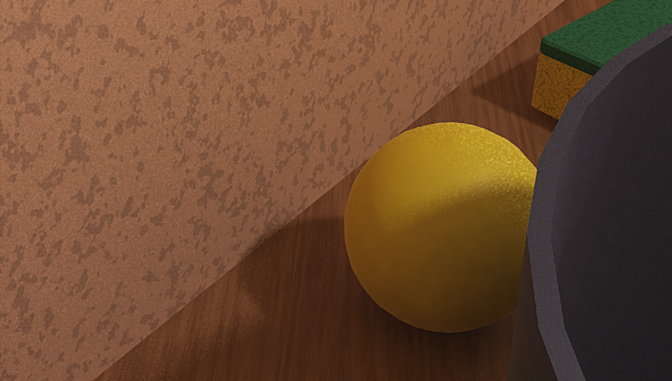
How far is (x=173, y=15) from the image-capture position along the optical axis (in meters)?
0.231

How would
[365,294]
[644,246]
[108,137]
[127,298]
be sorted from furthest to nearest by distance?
[365,294], [127,298], [108,137], [644,246]

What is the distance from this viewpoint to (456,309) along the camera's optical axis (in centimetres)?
24.6

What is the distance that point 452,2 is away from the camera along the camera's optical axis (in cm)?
35.3

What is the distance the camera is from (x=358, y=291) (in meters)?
0.287

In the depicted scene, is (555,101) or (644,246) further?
(555,101)

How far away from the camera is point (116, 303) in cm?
25.4

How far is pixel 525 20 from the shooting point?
1.369 ft

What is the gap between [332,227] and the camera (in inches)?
12.24

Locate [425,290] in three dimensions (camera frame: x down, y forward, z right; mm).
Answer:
(25, 243, 22)

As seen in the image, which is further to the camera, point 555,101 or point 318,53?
point 555,101

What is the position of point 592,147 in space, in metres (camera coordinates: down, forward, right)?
(-0.007, 0.161, 0.042)

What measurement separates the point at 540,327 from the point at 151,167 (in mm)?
152

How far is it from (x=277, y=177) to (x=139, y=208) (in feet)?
0.197

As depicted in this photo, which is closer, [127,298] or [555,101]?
[127,298]

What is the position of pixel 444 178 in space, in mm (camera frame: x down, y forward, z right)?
(-3, 241, 27)

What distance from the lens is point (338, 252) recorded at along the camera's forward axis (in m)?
0.301

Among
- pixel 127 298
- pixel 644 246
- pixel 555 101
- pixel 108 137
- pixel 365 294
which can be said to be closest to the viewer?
pixel 644 246

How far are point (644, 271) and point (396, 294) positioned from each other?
2.56 inches

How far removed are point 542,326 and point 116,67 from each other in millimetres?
139

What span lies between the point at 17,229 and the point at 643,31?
243 mm

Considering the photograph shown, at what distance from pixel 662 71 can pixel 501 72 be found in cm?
22.0

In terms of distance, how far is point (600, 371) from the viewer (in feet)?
0.720
